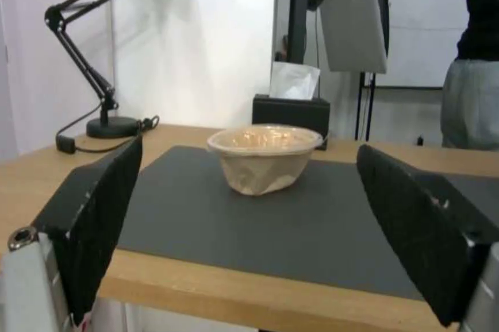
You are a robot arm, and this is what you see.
Does the bowl measure wider than 0.094 m across? Write 1 for yes and 0 for no. -> 1
What is the Euclidean distance between the bowl at (263,157) and the lamp at (61,14)? -> 0.680 m.
From where the camera stands, is the bowl or the lamp at (61,14) closer? -> The bowl.
